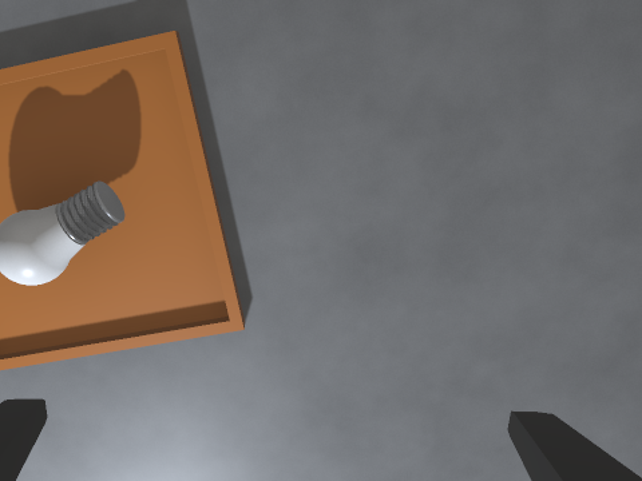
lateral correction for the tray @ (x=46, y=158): left
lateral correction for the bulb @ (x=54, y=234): left
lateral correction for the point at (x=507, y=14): right
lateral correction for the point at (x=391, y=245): right
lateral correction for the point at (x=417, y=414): right
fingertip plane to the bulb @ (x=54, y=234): 17 centimeters
